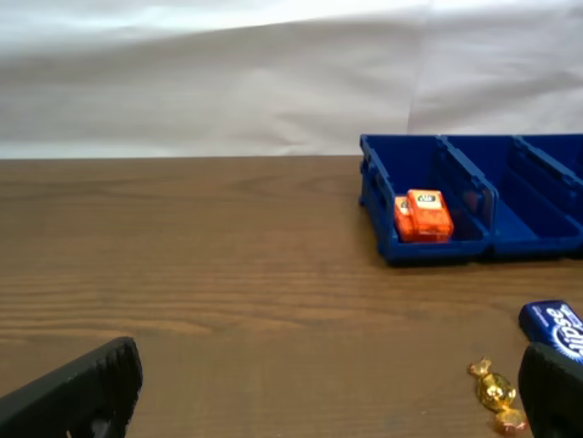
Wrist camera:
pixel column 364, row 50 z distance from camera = 52.4 cm
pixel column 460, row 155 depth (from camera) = 40.6 cm
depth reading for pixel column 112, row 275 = 38.0 cm
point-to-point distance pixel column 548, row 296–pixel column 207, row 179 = 42.6 cm
